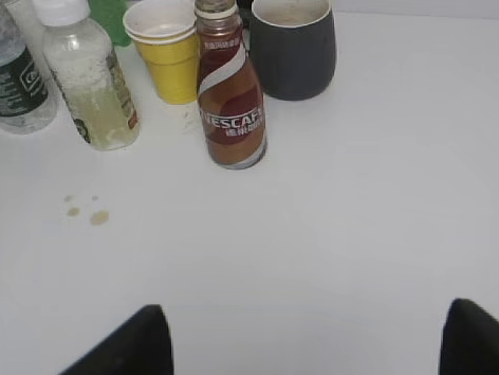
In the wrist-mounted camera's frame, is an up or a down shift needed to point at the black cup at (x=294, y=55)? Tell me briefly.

Move the hand up.

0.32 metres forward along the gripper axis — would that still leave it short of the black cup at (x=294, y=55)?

Yes.

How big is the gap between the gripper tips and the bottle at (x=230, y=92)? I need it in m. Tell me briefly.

I'd put it at 0.330 metres.

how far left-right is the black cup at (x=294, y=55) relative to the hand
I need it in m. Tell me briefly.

Should be 0.006 metres left.

